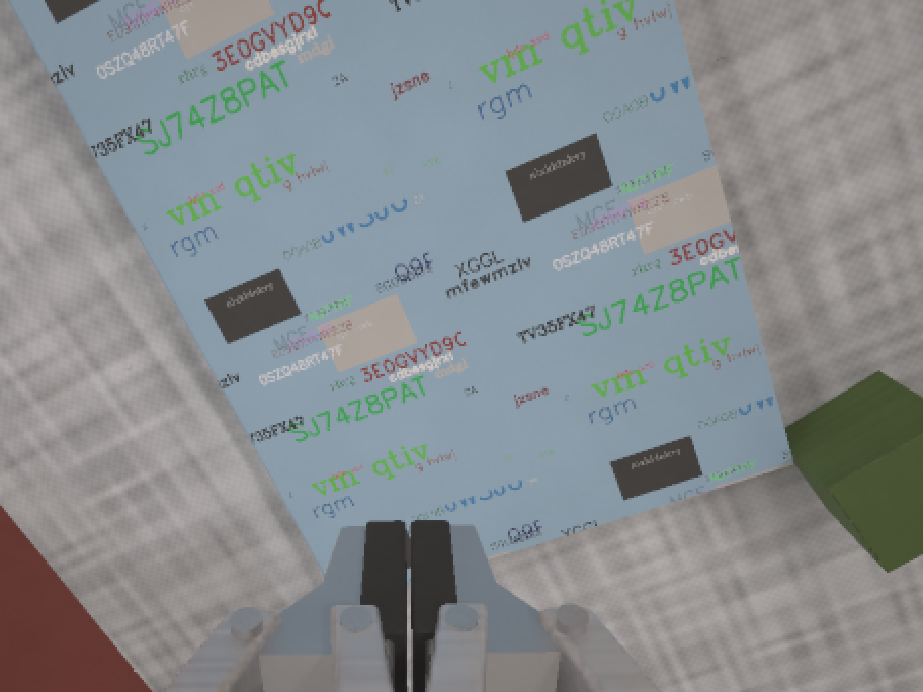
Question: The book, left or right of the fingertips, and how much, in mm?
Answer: right 8

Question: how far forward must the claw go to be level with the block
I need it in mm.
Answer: 55

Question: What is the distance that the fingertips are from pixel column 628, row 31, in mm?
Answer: 131

